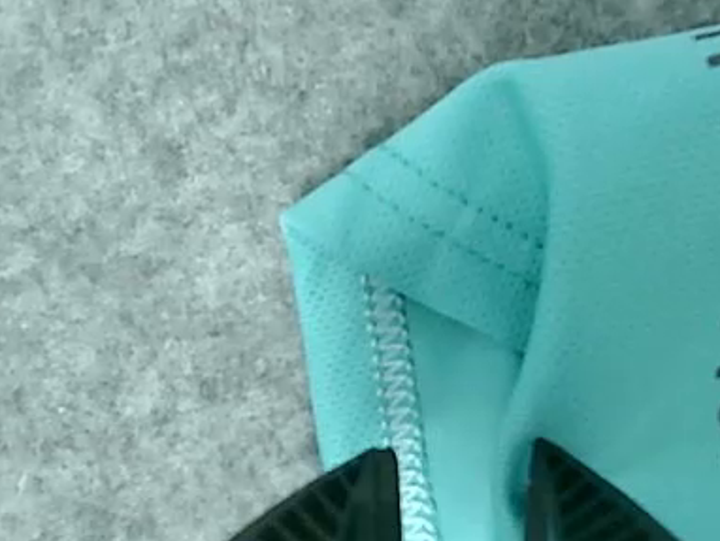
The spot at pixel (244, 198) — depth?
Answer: 144 mm.
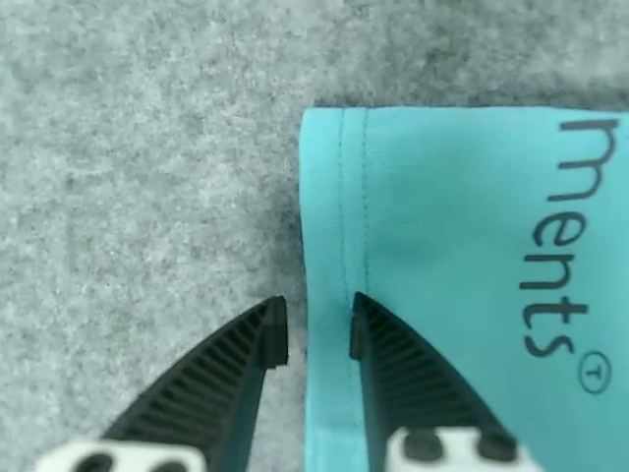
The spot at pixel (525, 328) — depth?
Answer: 122 mm.
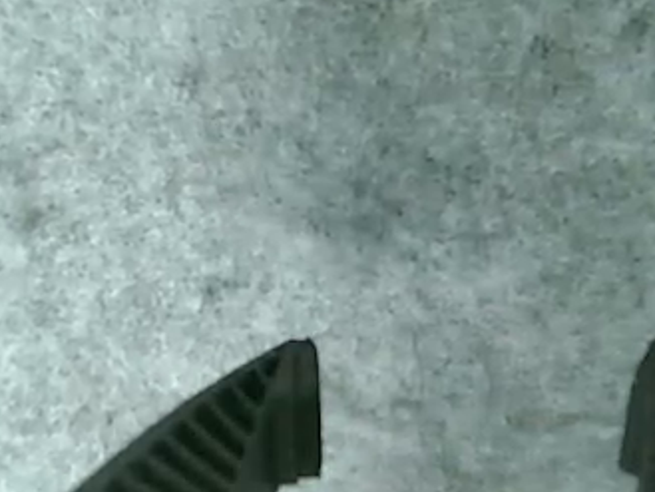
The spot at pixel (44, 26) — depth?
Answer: 143 mm.
